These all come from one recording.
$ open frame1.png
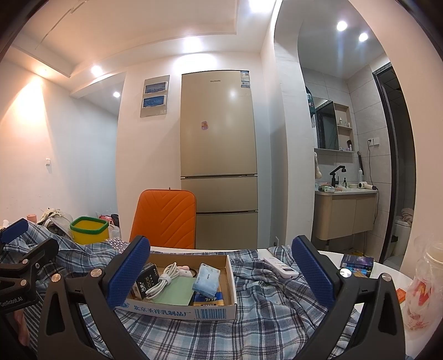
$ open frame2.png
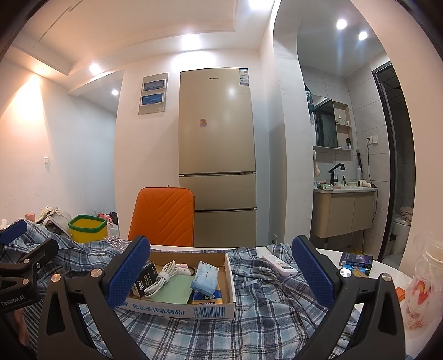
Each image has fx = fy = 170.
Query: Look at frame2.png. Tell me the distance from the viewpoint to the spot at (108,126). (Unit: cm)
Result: ~276.4 cm
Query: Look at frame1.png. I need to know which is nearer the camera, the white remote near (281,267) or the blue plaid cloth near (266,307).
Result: the blue plaid cloth
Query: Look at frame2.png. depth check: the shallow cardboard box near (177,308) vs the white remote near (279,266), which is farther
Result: the white remote
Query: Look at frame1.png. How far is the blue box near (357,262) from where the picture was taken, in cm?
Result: ~29.4 cm
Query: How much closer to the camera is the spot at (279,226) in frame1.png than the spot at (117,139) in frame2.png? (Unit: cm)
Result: 21.2 cm
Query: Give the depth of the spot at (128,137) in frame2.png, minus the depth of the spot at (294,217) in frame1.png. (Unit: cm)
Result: 39.4 cm
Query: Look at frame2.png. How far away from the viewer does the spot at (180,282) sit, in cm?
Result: ~28.3 cm
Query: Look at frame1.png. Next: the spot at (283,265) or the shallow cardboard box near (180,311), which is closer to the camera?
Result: the shallow cardboard box near (180,311)
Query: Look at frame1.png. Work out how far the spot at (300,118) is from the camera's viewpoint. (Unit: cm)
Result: ~115.1 cm
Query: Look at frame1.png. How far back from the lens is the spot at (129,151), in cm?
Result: ~161.6 cm
